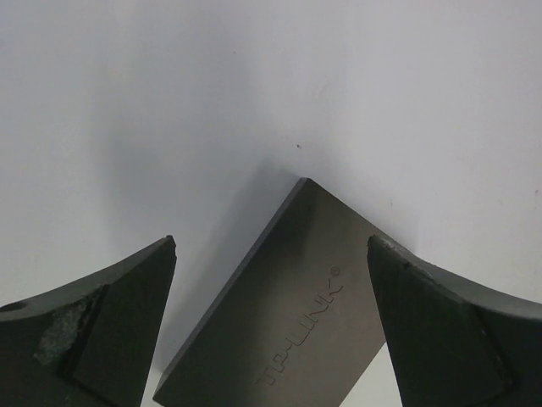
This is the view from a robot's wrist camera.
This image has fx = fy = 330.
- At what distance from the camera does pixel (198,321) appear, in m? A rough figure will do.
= 0.21
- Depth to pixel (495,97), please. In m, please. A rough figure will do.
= 0.22
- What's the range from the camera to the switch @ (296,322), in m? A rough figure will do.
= 0.19
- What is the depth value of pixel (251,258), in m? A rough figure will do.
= 0.19
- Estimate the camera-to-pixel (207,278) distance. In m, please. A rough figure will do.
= 0.21
